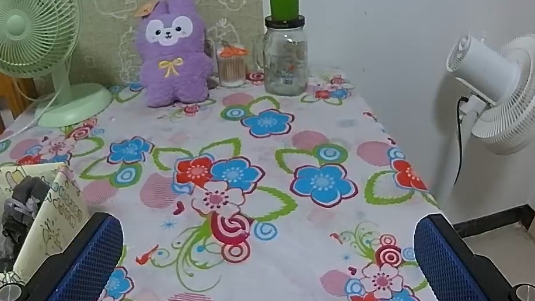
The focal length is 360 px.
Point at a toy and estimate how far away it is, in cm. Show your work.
Pixel: (171, 35)
Edge pixels: (139, 53), (204, 46)
Span in pixels = sqrt((204 - 139)**2 + (53 - 46)**2) = 65 px
Physical span ~ 12.4 cm
Depth = focal length * physical span / span in pixels = 360 * 12.4 / 65 = 68.7 cm
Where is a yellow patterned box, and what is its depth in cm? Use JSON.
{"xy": [51, 235], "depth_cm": 25.0}
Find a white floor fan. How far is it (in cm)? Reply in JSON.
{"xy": [518, 85], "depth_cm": 62.8}
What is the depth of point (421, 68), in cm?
82.7
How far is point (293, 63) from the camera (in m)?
0.64
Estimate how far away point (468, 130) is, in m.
0.74
